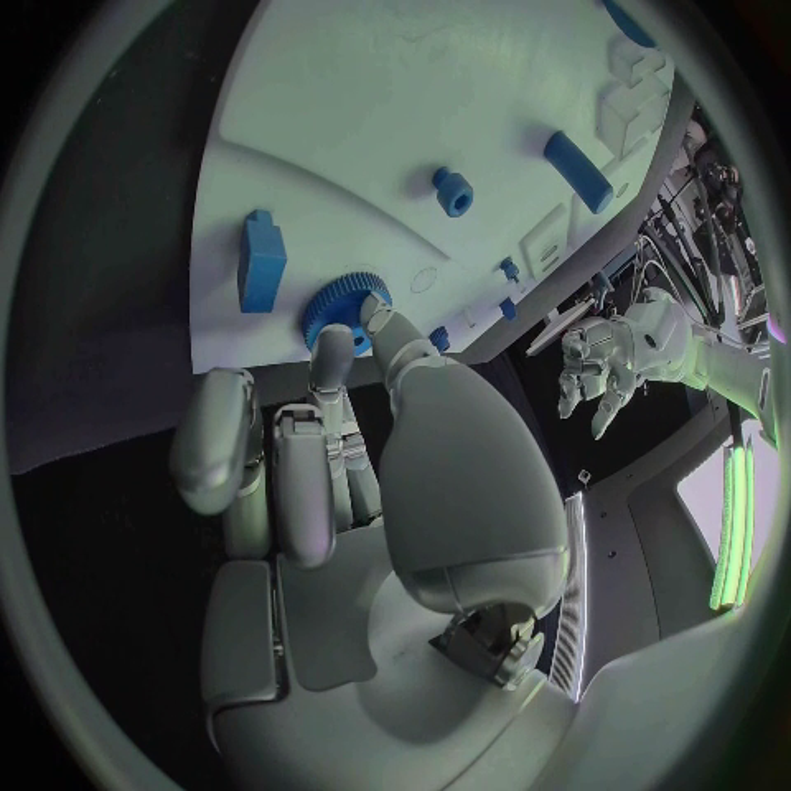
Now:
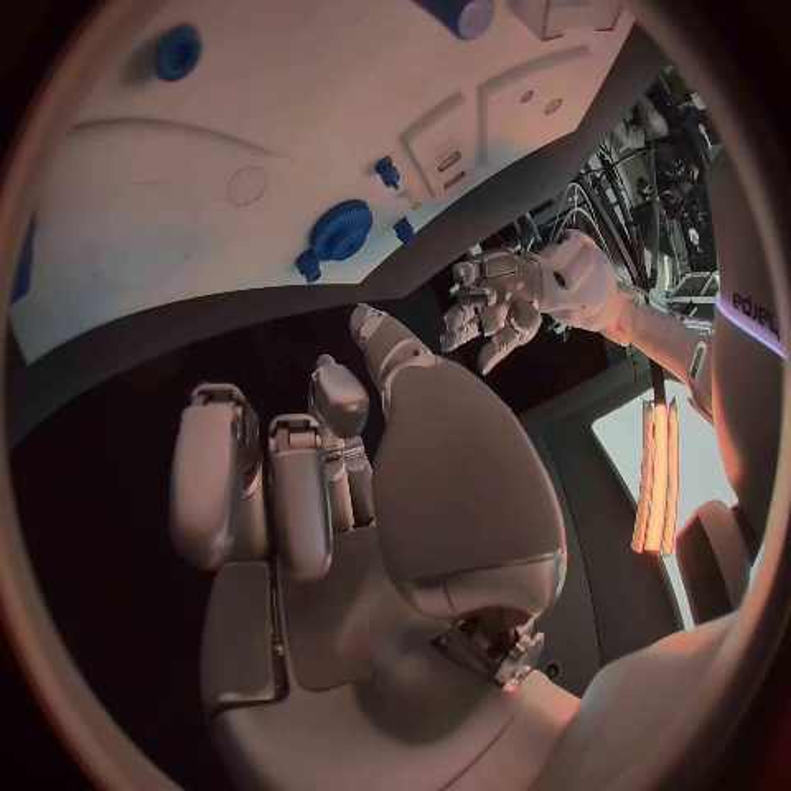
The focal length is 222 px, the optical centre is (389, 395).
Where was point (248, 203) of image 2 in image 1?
[419, 291]
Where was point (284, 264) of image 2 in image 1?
[421, 337]
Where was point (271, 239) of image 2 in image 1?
[421, 318]
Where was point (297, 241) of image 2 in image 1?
[437, 319]
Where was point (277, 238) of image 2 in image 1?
[426, 317]
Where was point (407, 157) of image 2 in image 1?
[522, 255]
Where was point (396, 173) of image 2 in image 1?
[516, 270]
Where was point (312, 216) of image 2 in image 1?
[452, 301]
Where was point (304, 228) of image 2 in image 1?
[444, 310]
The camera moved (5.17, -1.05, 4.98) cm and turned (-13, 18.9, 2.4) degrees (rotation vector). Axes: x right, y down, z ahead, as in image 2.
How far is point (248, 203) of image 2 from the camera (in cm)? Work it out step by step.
Same point in image 1: (419, 291)
Lens distortion: too large to triangulate
Estimated depth ≈ 9.7 cm
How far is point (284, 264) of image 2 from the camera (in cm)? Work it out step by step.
Same point in image 1: (421, 337)
Lens distortion: too large to triangulate
Estimated depth ≈ 18.1 cm
